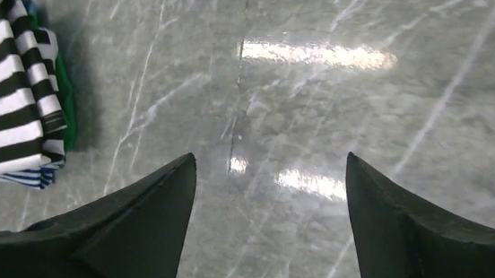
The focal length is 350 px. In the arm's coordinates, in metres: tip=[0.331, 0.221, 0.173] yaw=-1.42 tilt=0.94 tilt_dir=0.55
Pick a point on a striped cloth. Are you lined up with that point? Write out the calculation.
Striped cloth: pixel (26, 122)
Where the gripper would land if it went straight down: (368, 135)
Gap right in the picture ≈ -0.370 m
Gap up in the picture ≈ 0.007 m
Picture right, in the arm's axes = (cos(yaw), sin(yaw)) = (cos(-1.42), sin(-1.42)) = (0.150, -0.989)
Picture up, in the arm's axes = (-sin(yaw), cos(yaw)) = (0.989, 0.150)
Move = gap right × picture right + gap up × picture up = -0.370 × (0.150, -0.989) + 0.007 × (0.989, 0.150) = (-0.049, 0.367) m
Target = tip + move = (0.331, 0.221) + (-0.049, 0.367) = (0.282, 0.588) m
Distance to move = √((-0.049)² + 0.367²) = 0.370 m
Lined up (within 0.02 m)? 0.370 ≥ 0.02, so no
